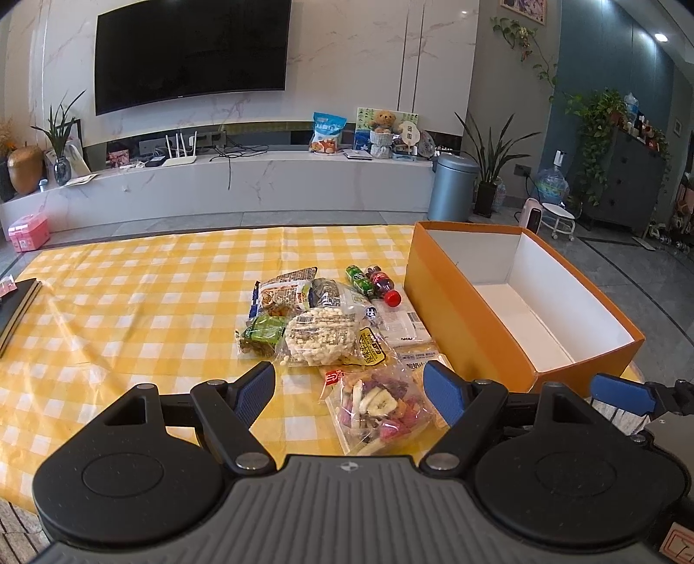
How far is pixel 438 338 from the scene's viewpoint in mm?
393

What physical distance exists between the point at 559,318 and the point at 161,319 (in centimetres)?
56.7

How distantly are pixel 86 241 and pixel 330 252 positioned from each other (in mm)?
1617

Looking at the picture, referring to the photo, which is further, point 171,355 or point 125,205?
point 125,205

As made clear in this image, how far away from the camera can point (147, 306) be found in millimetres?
398

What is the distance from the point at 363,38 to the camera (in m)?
1.409

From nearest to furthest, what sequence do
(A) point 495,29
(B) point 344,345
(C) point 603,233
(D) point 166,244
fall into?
(B) point 344,345 → (D) point 166,244 → (A) point 495,29 → (C) point 603,233

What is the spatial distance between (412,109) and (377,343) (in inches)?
70.91

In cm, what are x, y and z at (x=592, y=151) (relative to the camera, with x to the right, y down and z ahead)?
(184.6, -105.6, 178.1)

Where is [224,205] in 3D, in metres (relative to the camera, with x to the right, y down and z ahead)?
(-0.673, -0.451, 1.597)

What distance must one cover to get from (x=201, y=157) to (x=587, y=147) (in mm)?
2681

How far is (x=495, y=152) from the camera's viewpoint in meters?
1.707

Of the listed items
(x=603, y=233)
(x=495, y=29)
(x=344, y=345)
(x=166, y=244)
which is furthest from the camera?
(x=603, y=233)

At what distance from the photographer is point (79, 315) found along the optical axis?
36.1cm

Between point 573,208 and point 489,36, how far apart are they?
1274 millimetres

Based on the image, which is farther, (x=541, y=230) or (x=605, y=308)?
(x=541, y=230)

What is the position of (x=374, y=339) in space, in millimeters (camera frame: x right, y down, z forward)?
(26, 54, 345)

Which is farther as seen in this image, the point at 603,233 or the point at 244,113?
the point at 603,233

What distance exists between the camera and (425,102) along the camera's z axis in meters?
1.676

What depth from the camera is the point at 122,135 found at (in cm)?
145.2

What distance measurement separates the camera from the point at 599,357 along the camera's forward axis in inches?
9.69

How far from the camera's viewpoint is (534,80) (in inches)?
63.58

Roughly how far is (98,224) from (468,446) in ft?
6.965
